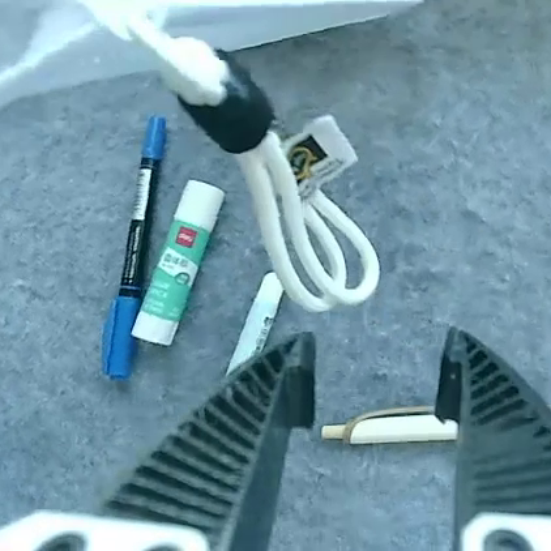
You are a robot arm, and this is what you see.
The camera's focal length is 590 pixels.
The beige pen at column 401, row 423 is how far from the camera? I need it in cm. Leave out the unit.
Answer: 25.7
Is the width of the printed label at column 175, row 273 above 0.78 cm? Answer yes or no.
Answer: yes
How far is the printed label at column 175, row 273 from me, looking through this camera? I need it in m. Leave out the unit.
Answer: 0.293
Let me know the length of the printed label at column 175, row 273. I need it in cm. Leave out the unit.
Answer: 4.8
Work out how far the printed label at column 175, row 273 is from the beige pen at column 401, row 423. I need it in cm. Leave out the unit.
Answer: 13.2
